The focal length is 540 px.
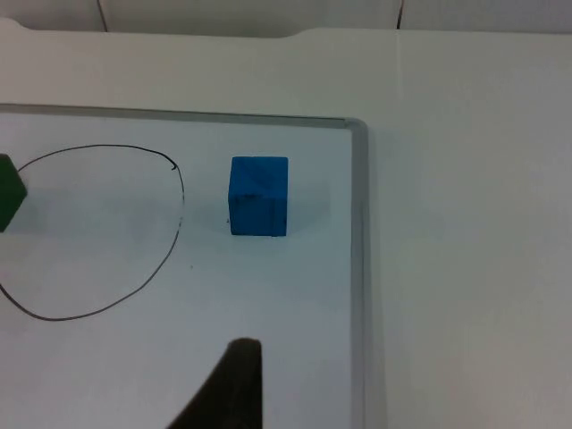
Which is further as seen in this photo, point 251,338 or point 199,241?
point 199,241

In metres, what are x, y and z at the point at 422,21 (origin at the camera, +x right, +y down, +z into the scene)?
(0.177, -0.270, 0.709)

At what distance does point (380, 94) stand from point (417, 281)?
26.1 centimetres

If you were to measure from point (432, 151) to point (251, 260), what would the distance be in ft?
0.74

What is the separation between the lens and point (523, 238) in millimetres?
474

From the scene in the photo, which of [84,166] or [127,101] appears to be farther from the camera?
[127,101]

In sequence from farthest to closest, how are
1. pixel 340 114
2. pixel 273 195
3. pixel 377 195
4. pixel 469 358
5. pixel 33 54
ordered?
pixel 33 54 > pixel 340 114 > pixel 377 195 > pixel 273 195 > pixel 469 358

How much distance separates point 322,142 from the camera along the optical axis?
0.56 metres

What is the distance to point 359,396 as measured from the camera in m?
0.38

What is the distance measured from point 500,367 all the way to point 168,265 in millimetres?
268

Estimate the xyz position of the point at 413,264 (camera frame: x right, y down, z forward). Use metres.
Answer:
(0.108, 0.029, 0.456)

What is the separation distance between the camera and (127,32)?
30.11 inches

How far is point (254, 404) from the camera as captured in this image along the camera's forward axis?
0.324 ft

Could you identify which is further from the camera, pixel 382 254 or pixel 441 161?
pixel 441 161

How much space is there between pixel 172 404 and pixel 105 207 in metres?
0.21

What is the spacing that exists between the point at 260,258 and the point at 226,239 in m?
0.04

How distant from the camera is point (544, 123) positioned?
578mm

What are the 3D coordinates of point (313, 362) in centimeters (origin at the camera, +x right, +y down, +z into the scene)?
(2.1, 9.6, 39.5)

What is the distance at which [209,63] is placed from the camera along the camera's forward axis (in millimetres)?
663

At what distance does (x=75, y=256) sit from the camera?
46.3 centimetres

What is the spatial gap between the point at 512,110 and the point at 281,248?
12.42 inches

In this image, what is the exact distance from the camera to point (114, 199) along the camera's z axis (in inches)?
19.91

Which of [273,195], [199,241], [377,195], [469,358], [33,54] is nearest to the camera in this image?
[469,358]
